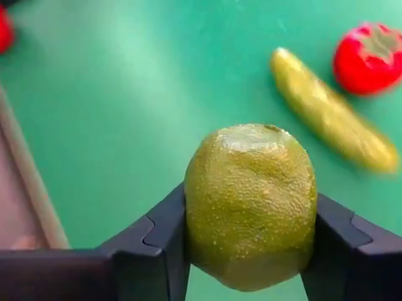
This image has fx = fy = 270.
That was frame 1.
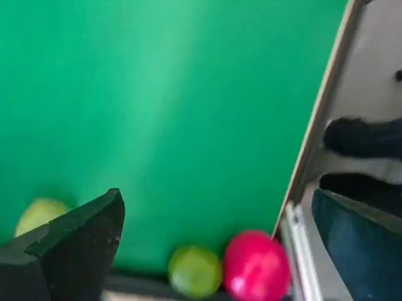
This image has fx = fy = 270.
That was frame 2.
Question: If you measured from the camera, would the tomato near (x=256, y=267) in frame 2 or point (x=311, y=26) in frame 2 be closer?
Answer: The tomato near (x=256, y=267) in frame 2 is nearer the lens.

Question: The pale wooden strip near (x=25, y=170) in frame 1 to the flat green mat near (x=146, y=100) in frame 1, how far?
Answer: approx 17.1 centimetres

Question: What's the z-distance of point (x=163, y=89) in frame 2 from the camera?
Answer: Approximately 26.5 centimetres.

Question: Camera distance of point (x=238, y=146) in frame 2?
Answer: 29.6 centimetres, roughly.

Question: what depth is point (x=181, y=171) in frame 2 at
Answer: About 28.2 centimetres from the camera.

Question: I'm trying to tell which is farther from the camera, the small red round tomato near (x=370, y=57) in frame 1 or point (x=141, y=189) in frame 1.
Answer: Point (x=141, y=189) in frame 1 lies farther out.

